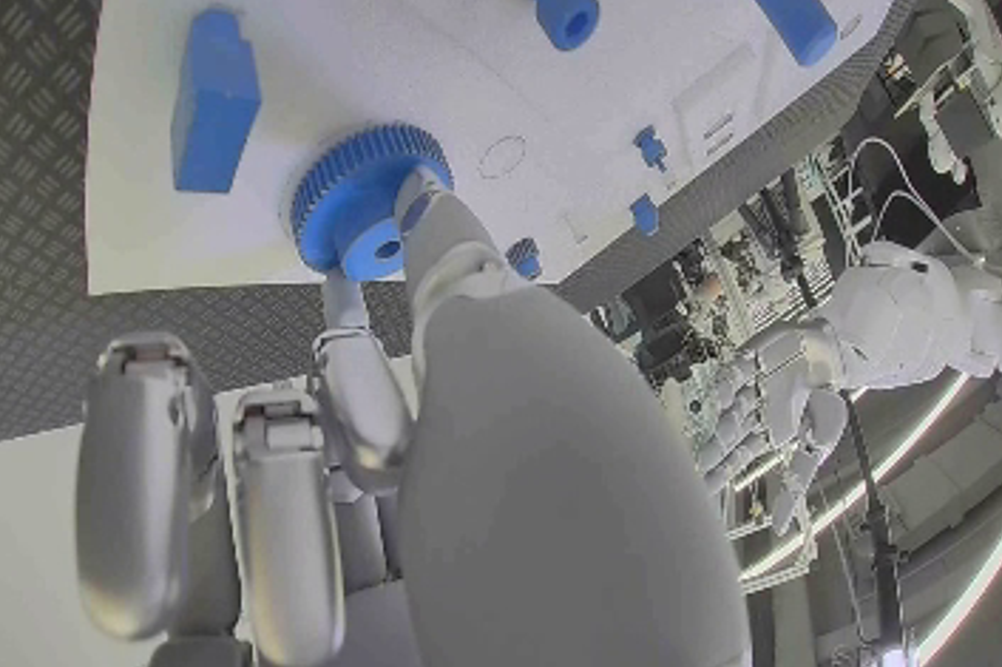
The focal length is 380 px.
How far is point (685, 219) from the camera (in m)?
0.452
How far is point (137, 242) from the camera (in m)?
0.098
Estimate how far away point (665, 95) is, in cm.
16.5
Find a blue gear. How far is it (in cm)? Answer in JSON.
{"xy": [344, 205], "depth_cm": 11.6}
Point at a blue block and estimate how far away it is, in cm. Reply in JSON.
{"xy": [217, 100], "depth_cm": 5.4}
